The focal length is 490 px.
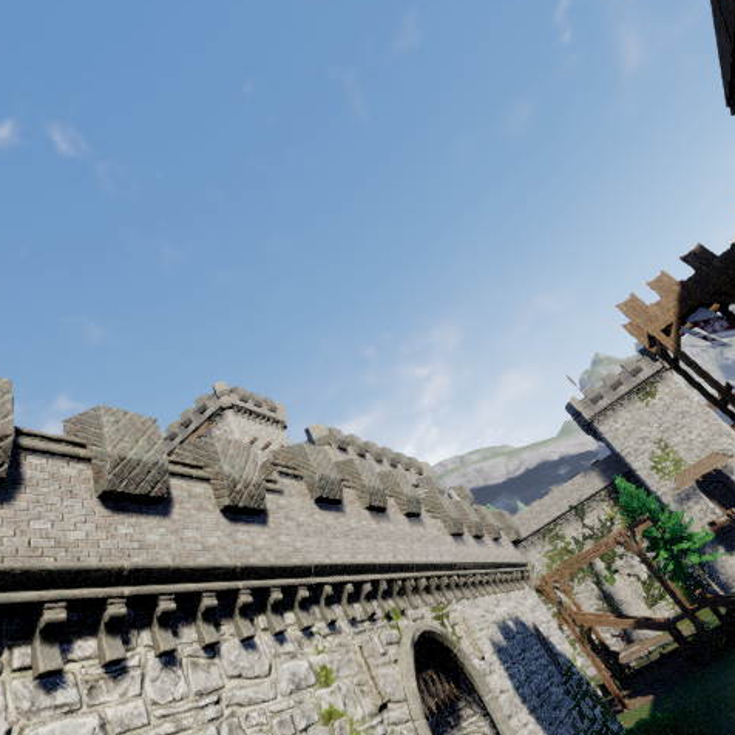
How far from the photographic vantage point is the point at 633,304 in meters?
28.5

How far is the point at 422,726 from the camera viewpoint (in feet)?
40.9

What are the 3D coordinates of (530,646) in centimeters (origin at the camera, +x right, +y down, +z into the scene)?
(705, 1230, 2301)

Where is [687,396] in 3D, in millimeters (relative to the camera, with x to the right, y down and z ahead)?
(33934, 2933, 56130)

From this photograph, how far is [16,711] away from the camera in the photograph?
6092mm

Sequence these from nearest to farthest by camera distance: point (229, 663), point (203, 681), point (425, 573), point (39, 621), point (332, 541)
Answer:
point (39, 621), point (203, 681), point (229, 663), point (332, 541), point (425, 573)

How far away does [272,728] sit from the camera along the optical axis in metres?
9.13

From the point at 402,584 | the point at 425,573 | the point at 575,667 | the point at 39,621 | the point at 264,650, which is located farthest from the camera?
the point at 575,667

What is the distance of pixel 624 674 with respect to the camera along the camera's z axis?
118 ft

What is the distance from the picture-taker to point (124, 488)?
8.73 meters

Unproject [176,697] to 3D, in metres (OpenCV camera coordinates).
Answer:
(-3.13, 5.34, 7.98)

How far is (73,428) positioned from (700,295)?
2936 cm

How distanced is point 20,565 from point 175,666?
127 inches

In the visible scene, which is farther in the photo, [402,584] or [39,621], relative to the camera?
[402,584]

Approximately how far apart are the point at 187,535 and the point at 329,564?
4563 millimetres

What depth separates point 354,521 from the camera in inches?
625

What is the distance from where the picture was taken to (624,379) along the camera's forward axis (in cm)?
5913

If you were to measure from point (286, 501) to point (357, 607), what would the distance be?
3.54 meters

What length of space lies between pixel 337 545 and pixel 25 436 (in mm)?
8642

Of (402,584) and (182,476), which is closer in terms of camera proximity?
(182,476)

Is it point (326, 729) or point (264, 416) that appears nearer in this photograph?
point (326, 729)

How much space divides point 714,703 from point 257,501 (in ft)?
74.3

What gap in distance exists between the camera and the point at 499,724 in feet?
52.3
